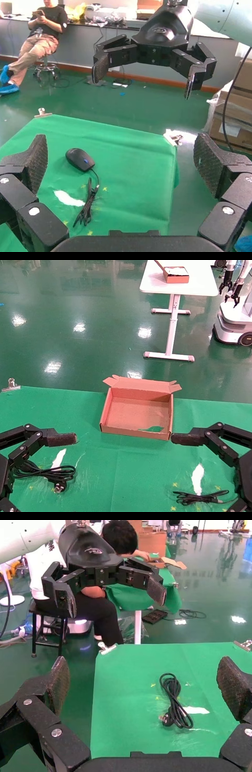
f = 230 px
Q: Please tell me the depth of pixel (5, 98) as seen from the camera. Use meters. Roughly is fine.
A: 2.6 m.
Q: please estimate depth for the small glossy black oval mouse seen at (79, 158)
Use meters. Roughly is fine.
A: 0.7 m.
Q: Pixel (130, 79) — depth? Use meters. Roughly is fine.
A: 3.3 m.
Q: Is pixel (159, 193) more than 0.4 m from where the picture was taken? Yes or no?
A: Yes.
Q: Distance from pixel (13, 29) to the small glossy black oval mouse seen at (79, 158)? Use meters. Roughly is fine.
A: 3.5 m.
